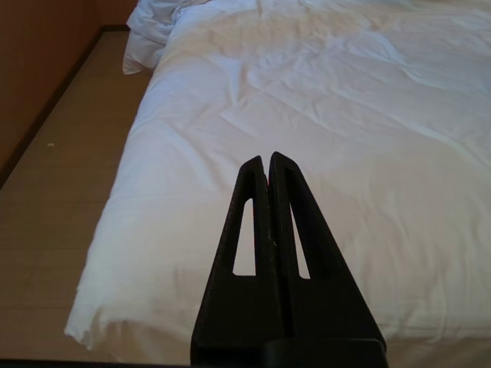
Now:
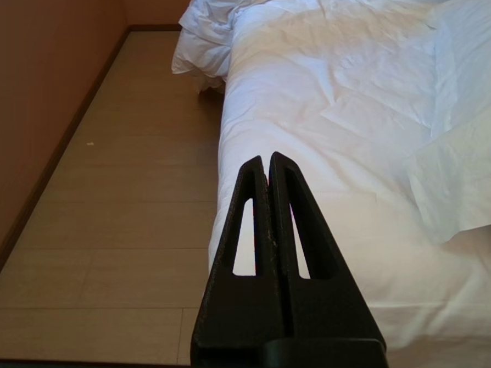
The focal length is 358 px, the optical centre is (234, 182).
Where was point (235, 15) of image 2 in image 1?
[178, 16]
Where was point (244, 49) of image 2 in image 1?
[170, 50]
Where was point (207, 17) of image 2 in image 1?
[151, 18]
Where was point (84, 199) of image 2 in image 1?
[37, 200]
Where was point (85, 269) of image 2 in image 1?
[30, 269]
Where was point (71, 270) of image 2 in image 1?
[16, 270]
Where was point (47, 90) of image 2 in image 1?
[3, 91]
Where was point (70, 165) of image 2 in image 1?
[27, 166]
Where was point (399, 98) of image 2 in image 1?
[304, 98]
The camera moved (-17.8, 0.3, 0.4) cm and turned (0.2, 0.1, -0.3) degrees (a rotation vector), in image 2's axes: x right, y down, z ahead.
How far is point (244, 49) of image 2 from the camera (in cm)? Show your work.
Match in image 1: (170, 50)
Lens distortion: small
Corrected for the turn = (170, 50) rotated by (-0.2, -0.1, 0.3) degrees = (170, 51)
Shift in x = 170 - 244 = -74 px
Pixels from centre = 170 - 234 = -64 px
Depth = (focal length * move right - pixels from centre * move ahead) / shift = (358 * (-17.8) - (-64) * 0.4) / (-74) = (-6372.4 - (-25.6)) / (-74) = -6346.8 / (-74) = 85.8 cm
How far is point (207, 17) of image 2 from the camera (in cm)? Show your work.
Match in image 1: (151, 18)
Lens distortion: small
Corrected for the turn = (151, 18) rotated by (-0.2, -0.1, 0.3) degrees = (151, 19)
Shift in x = 151 - 207 = -56 px
Pixels from centre = 151 - 234 = -83 px
Depth = (focal length * move right - pixels from centre * move ahead) / shift = (358 * (-17.8) - (-83) * 0.4) / (-56) = (-6372.4 - (-33.2)) / (-56) = -6339.2 / (-56) = 113.2 cm
